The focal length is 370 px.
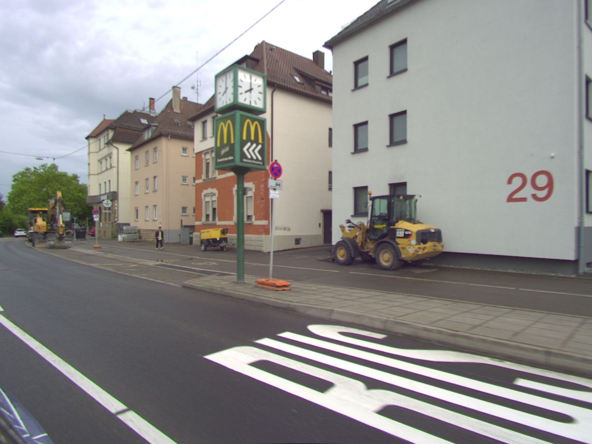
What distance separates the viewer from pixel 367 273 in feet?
39.0

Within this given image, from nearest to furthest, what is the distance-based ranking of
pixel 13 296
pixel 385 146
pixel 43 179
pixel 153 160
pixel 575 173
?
pixel 13 296 → pixel 575 173 → pixel 385 146 → pixel 153 160 → pixel 43 179

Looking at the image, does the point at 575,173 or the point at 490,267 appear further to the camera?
the point at 490,267

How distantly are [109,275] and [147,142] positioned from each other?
2890 centimetres

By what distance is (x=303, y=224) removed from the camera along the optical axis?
23546 mm

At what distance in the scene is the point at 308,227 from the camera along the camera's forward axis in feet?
78.1

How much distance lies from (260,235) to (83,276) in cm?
1105

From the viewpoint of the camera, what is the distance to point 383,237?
13.1 metres

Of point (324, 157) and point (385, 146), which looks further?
point (324, 157)

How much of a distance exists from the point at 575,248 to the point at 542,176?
7.18 feet

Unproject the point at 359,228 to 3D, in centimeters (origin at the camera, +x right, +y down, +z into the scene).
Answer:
(244, 26, 1419)

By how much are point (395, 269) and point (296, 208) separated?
38.0 feet

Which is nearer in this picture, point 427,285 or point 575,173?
point 427,285

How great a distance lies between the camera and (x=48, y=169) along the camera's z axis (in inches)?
2846

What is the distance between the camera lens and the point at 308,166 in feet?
78.3

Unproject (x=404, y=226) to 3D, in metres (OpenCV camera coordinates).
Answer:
(3.60, 0.16, 12.20)

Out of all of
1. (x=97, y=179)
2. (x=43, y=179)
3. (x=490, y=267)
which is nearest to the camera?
(x=490, y=267)

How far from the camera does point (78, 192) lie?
243ft

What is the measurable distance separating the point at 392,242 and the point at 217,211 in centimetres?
1630

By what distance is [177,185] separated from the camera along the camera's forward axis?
35.7 metres

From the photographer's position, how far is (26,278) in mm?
11459

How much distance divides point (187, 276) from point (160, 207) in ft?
81.2

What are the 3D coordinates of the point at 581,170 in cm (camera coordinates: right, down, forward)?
(822, -143, 1049)
